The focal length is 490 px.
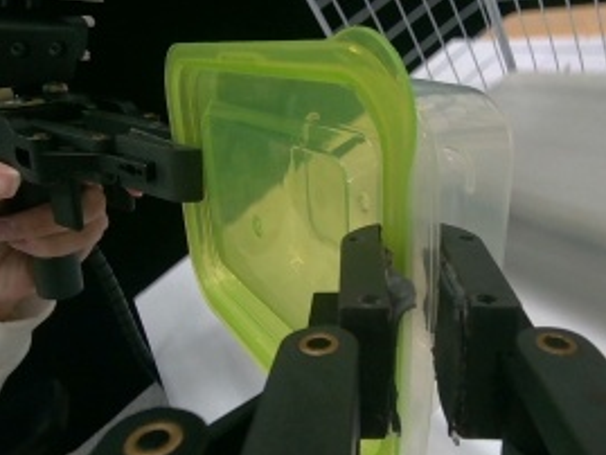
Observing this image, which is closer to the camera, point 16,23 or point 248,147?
point 248,147

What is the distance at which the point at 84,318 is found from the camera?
1.236 meters

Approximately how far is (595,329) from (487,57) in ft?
1.203

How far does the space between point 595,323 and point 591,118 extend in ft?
0.566

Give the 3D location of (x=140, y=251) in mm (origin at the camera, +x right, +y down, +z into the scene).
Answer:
(-359, 54, 1157)

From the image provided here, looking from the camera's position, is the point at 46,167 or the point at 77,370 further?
the point at 77,370

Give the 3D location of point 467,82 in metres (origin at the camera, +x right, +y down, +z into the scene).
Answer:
(0.173, -0.153, 0.500)

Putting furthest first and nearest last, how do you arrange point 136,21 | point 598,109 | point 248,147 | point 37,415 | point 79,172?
1. point 136,21
2. point 37,415
3. point 598,109
4. point 79,172
5. point 248,147

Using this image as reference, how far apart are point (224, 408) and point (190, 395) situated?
0.042m

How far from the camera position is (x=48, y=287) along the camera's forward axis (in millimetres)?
287

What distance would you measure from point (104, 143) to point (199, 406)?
21.8cm

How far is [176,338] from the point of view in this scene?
0.447 m

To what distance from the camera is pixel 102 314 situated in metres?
1.247

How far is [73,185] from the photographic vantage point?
23.6cm

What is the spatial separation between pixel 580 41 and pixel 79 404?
136.0cm

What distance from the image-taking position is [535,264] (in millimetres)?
285

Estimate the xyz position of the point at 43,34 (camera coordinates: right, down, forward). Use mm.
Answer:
(-121, -91, 250)

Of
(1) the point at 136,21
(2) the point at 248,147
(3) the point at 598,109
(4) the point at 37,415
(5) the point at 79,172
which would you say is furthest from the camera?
(1) the point at 136,21

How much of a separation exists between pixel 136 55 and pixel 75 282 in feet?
2.809

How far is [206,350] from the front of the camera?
16.13 inches

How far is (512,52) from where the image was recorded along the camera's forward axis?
17.74 inches

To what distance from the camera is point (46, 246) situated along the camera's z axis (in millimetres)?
270

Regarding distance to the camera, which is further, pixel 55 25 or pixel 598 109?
pixel 598 109
